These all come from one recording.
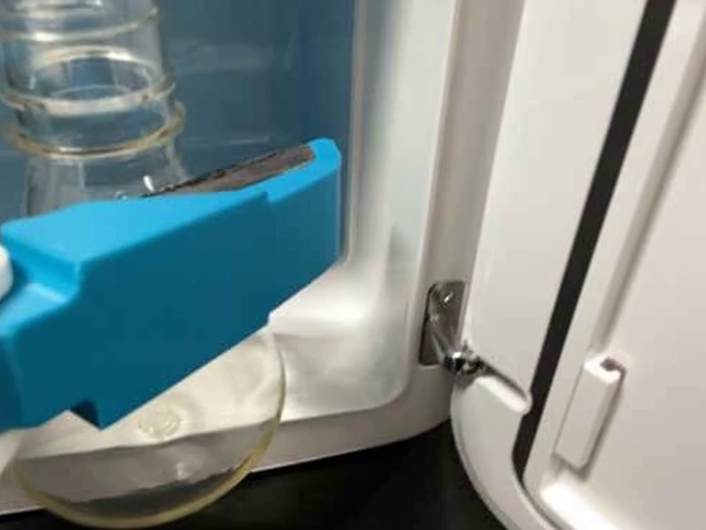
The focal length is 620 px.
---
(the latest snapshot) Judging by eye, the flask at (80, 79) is 0.124 meters from the camera.
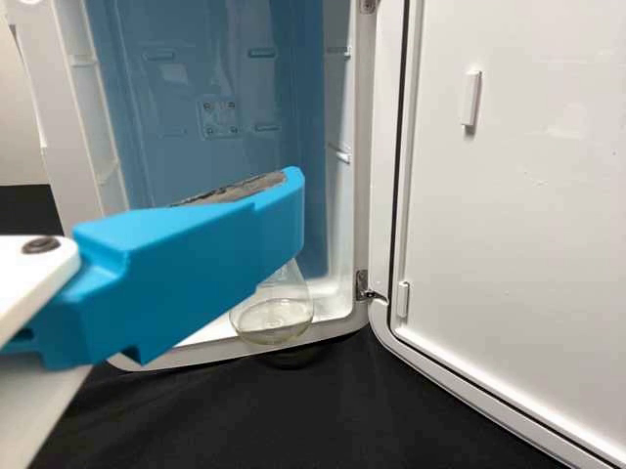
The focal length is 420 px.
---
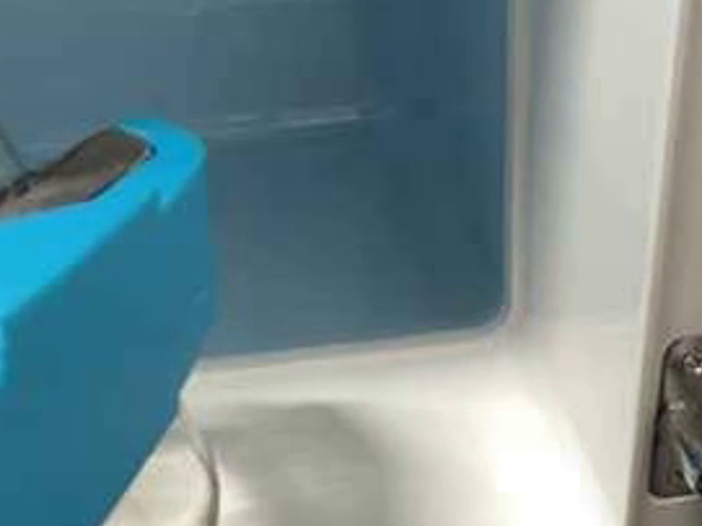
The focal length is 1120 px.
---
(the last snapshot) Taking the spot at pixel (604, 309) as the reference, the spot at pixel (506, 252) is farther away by 0.061 meters.
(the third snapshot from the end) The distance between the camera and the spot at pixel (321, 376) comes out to 0.229 meters.
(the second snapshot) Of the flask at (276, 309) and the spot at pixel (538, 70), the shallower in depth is the spot at pixel (538, 70).
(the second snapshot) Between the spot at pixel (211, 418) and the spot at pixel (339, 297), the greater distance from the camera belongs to the spot at pixel (339, 297).
